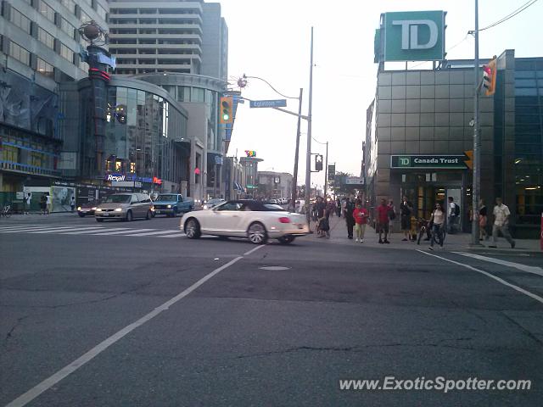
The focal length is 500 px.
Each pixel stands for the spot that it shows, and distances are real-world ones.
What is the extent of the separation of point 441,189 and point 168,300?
72.8ft

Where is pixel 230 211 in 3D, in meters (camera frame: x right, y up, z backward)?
(-1.50, -0.29, -18.22)

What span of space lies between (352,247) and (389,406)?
14481 mm

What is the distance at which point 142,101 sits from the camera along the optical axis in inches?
2714

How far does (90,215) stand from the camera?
38.5 meters

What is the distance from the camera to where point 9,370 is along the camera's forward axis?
4.47 metres

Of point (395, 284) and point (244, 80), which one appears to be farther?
point (244, 80)

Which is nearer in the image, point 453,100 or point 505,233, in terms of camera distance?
point 505,233

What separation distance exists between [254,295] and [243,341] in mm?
2497

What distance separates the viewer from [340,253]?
50.0 feet

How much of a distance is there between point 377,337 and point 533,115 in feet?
76.9

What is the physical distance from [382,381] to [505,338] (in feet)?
7.18

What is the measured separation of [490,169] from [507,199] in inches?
68.4

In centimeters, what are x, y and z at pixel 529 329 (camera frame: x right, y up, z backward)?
(315, -154, -613)

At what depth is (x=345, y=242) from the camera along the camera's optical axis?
20.1 m

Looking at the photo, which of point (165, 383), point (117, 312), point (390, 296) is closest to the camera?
point (165, 383)

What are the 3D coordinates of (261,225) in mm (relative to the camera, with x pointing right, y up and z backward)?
(-341, -786, -17500)

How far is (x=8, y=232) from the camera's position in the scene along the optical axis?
19859 millimetres

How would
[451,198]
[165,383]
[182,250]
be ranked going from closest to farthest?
[165,383], [182,250], [451,198]

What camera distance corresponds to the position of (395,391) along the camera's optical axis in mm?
4141

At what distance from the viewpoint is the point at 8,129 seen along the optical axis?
50.1 meters

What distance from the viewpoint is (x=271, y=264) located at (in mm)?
11828

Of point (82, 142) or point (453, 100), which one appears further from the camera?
point (82, 142)
